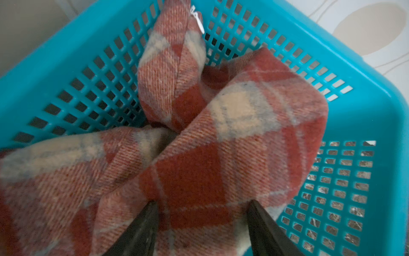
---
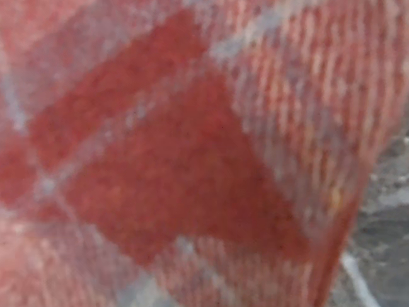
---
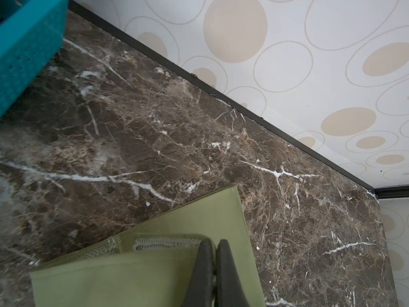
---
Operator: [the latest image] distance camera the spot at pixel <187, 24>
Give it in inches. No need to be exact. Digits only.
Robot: 11
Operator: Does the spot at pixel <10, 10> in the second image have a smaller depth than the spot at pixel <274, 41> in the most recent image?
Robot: Yes.
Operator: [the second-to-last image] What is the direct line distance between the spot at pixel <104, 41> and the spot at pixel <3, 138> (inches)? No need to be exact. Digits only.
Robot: 1
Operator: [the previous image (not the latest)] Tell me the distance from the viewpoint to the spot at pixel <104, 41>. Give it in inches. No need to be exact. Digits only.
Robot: 3
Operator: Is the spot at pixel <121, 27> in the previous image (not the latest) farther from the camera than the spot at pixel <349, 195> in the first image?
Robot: No.
